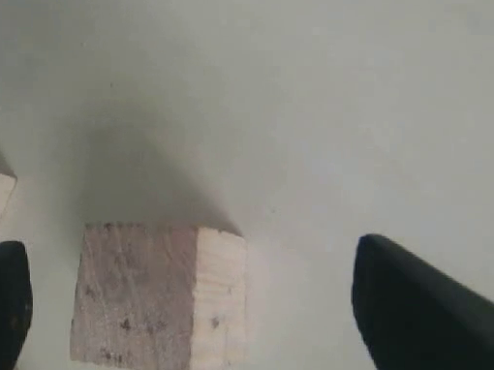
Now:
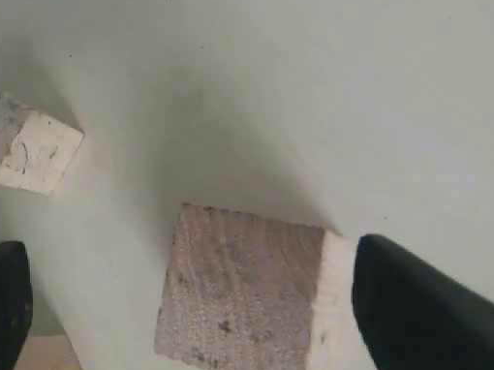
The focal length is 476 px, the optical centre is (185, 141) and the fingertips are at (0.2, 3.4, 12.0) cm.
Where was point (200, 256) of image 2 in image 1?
[102, 268]
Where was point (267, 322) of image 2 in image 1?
[159, 314]
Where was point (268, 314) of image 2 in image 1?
[159, 307]
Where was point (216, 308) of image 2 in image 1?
[117, 310]
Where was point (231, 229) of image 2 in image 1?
[126, 239]
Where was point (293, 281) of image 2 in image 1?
[176, 275]
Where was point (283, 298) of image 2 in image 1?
[170, 292]
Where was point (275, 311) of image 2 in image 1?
[164, 304]
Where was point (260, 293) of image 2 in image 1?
[151, 291]
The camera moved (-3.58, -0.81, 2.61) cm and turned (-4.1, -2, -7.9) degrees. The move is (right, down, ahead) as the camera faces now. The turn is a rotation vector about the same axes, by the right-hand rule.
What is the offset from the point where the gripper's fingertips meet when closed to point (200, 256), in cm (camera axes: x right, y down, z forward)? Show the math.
Same point in image 1: (102, 268)
Lens distortion: small
Corrected for the turn = (102, 268) rotated by (4.1, 2, 7.9) degrees = (106, 220)
Parallax in x = 106 - 200 = -94 px
Pixels from centre = 106 - 185 = -79 px
Depth = (focal length * move right - pixels from centre * move ahead) / parallax = (476 * (-3.58) - (-79) * 2.61) / (-94) = (-1704.08 - (-206.19)) / (-94) = -1497.89 / (-94) = 15.9 cm
Right of the camera = (x - centre x) * depth / focal length = (200 - 185) * 15.9 / 476 = 0.5 cm
Down from the camera = (y - centre y) * depth / focal length = (256 - 141) * 15.9 / 476 = 3.8 cm
From the fingertips = (right, down, depth) - fingertips = (0.5, 3.8, 15.9) - (0.2, 3.4, 12.0) = (0.3, 0.4, 3.9) cm
Would closing now pinch that exact spot? no
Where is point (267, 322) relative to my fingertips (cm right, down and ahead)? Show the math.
Same point in image 1: (159, 314)
Lens distortion: small
Corrected for the turn = (159, 314) rotated by (4.1, 2, 7.9) degrees = (155, 272)
Parallax in x = 155 - 267 = -112 px
Pixels from centre = 155 - 185 = -30 px
Depth = (focal length * move right - pixels from centre * move ahead) / parallax = (476 * (-3.58) - (-30) * 2.61) / (-112) = (-1704.08 - (-78.3)) / (-112) = -1625.78 / (-112) = 14.5 cm
Right of the camera = (x - centre x) * depth / focal length = (267 - 185) * 14.5 / 476 = 2.5 cm
Down from the camera = (y - centre y) * depth / focal length = (322 - 141) * 14.5 / 476 = 5.5 cm
From the fingertips = (right, down, depth) - fingertips = (2.5, 5.5, 14.5) - (0.2, 3.4, 12.0) = (2.3, 2.1, 2.5) cm
Would closing now pinch that exact spot? no
